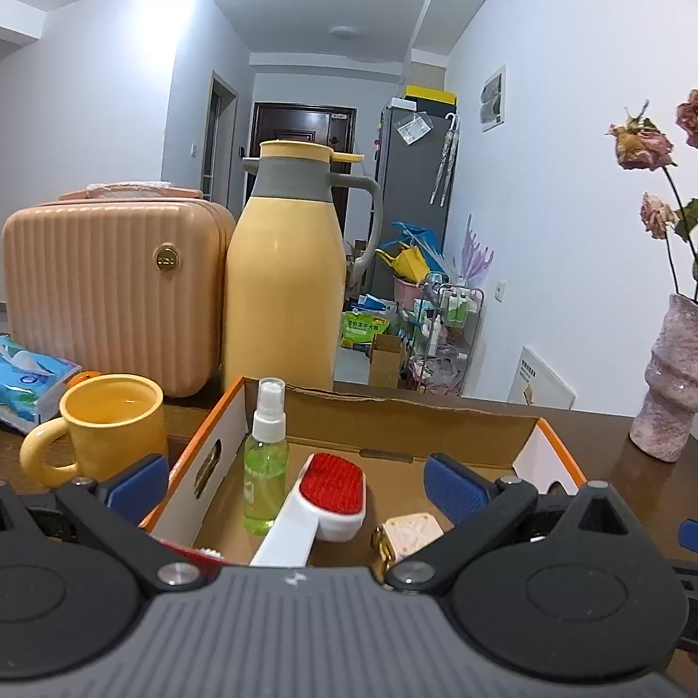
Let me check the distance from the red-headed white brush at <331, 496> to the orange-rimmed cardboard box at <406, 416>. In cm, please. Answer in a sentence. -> It comes to 16.0 centimetres.
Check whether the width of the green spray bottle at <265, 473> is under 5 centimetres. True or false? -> True.
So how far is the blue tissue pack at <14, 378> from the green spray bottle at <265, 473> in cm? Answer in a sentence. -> I'd say 29.7 centimetres.
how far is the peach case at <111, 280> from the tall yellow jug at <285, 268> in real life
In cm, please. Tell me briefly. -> About 19.7 centimetres, straight-line.
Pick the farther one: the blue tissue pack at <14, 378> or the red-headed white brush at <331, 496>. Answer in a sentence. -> The blue tissue pack is the farther one.
